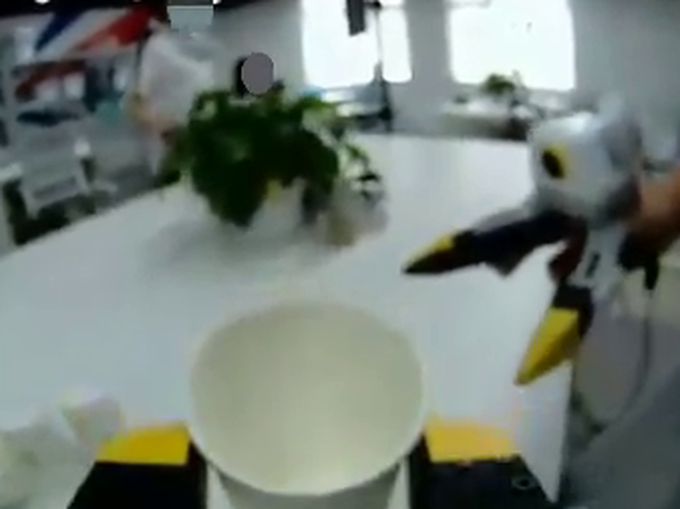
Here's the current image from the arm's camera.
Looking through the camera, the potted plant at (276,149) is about 0.708 m away.
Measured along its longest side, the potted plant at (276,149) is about 0.376 m.
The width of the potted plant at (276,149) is 0.219 m.
